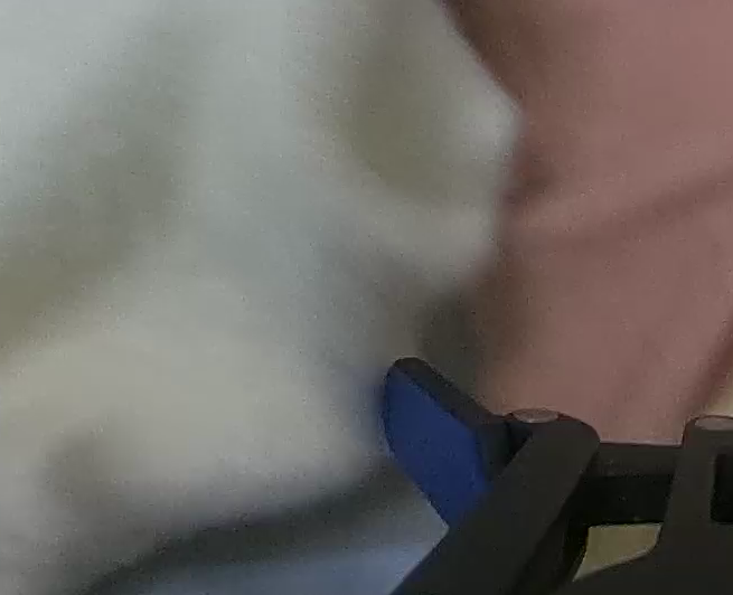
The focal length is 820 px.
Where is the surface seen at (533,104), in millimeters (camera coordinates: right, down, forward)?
(43, -47, 201)

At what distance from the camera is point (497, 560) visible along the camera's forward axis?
0.072 meters

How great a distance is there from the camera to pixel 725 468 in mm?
91

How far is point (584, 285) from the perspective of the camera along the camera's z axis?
0.579ft

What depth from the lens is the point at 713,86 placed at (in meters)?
0.179

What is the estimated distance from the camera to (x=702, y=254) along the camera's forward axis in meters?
0.165

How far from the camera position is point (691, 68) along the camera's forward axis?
0.185 metres

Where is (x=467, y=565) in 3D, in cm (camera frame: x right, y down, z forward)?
(1.0, 2.4, 7.0)

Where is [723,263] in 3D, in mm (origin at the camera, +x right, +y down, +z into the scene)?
(75, -5, 161)

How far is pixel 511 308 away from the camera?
18.1 centimetres

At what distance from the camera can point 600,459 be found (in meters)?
0.097

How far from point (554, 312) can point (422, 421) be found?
0.065 m

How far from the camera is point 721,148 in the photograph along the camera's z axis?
172mm
